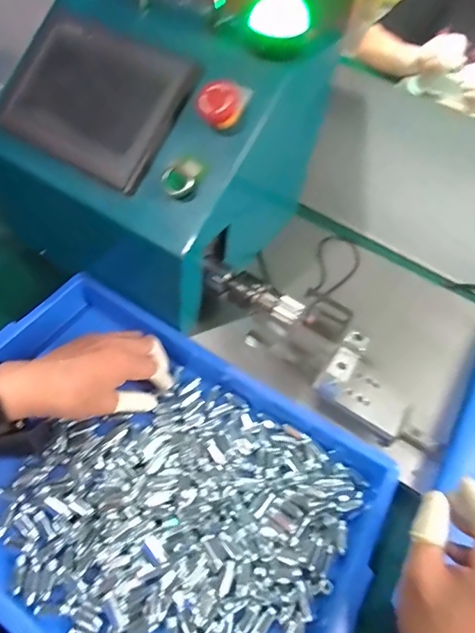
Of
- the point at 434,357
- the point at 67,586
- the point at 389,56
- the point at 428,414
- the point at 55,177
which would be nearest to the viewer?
the point at 67,586

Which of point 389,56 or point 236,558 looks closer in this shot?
point 236,558

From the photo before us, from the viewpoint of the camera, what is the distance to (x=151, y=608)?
36.9 cm

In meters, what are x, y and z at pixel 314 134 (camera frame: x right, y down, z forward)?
(0.099, -0.235, 0.545)

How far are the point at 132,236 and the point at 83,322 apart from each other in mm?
126

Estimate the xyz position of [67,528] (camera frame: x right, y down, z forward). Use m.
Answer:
(-0.154, 0.191, 0.396)

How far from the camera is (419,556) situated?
1.080ft

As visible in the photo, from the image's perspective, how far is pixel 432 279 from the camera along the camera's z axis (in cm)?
61.8

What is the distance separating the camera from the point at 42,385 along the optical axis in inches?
15.31

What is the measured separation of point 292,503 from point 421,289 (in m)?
0.346

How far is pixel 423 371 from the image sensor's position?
1.755 ft

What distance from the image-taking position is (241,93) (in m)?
0.386

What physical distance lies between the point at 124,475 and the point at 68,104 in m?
0.375

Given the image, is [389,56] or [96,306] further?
[389,56]

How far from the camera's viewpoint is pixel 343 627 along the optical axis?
1.172 ft

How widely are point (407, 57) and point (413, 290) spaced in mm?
647

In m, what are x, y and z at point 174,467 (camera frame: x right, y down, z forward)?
(-0.062, 0.147, 0.430)

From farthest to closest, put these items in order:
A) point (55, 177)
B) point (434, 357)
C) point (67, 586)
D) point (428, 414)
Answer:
point (434, 357) > point (428, 414) > point (55, 177) > point (67, 586)

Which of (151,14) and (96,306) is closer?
(151,14)

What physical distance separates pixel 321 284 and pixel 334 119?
0.241 m

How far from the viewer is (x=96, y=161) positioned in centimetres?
41.8

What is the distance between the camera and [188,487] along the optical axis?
42.0 cm

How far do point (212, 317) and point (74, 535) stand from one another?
0.891 ft
